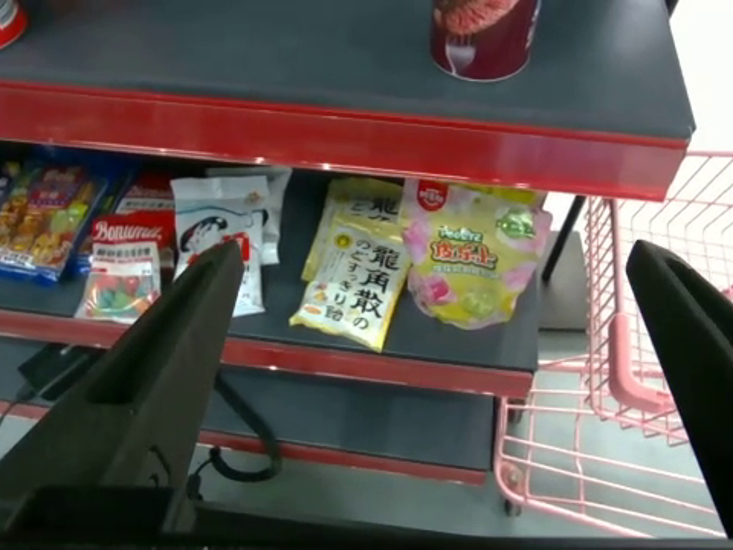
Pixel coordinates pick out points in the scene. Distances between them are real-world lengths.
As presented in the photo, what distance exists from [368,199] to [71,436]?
722 mm

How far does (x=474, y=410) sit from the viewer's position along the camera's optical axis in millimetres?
1019

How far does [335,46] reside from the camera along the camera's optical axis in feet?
1.099

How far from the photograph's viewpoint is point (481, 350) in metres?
0.673

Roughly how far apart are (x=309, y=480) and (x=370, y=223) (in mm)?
624

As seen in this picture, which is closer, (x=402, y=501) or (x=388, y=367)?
(x=388, y=367)

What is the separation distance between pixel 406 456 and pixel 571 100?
85.4 centimetres

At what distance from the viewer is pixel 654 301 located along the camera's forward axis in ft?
0.354

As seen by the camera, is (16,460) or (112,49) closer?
(16,460)

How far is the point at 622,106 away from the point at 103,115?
33.0cm

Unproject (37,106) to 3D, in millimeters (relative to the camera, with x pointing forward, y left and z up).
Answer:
(344, 220, 113)

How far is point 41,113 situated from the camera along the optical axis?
0.346m

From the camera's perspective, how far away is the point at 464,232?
57.7cm

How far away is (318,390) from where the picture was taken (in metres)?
1.066

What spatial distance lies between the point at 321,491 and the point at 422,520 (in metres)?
0.221

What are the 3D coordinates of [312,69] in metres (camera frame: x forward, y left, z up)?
(0.323, 0.035, 0.132)

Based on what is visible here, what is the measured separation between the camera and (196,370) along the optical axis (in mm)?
98

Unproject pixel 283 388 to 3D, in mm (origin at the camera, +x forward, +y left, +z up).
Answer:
(1073, 176, -243)

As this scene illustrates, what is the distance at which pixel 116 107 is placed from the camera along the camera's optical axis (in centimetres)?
33.3

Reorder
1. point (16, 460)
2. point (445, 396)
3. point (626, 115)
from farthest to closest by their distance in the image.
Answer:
point (445, 396) → point (626, 115) → point (16, 460)

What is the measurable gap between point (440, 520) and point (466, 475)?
11.9 centimetres

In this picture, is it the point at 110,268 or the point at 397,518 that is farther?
the point at 397,518

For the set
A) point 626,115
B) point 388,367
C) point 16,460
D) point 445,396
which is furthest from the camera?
point 445,396
